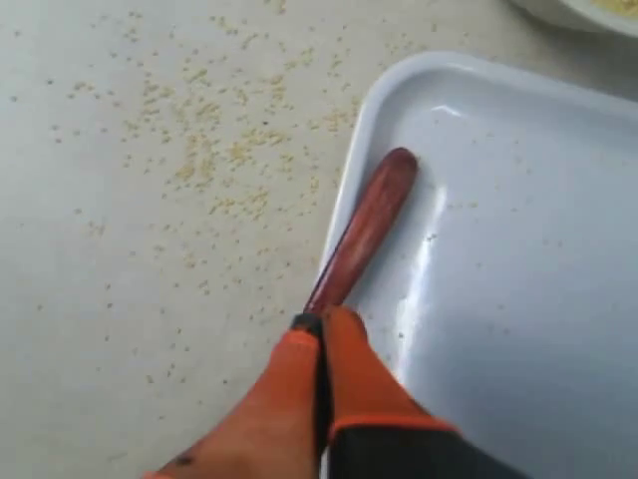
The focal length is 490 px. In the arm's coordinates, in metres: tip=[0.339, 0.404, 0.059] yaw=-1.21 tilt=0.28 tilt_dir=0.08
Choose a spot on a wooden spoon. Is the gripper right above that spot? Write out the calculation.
Wooden spoon: at (389, 189)
Where the gripper would land: (304, 292)
Offset right in the image ~ 0.030 m
Offset up in the image ~ 0.040 m
Image right, in the arm's axes = (cos(yaw), sin(yaw)) = (cos(-1.21), sin(-1.21)) = (0.353, -0.936)
Image up, in the arm's axes = (-sin(yaw), cos(yaw)) = (0.936, 0.353)
Move = offset right * image right + offset up * image up = 0.030 * (0.353, -0.936) + 0.040 * (0.936, 0.353) = (0.048, -0.014) m
New position = tip + move = (0.339, 0.404) + (0.048, -0.014) = (0.387, 0.390) m
Distance to move = sqrt(0.048**2 + (-0.014)**2) = 0.050 m
Lined up (within 0.02 m)? 0.050 >= 0.02, so no
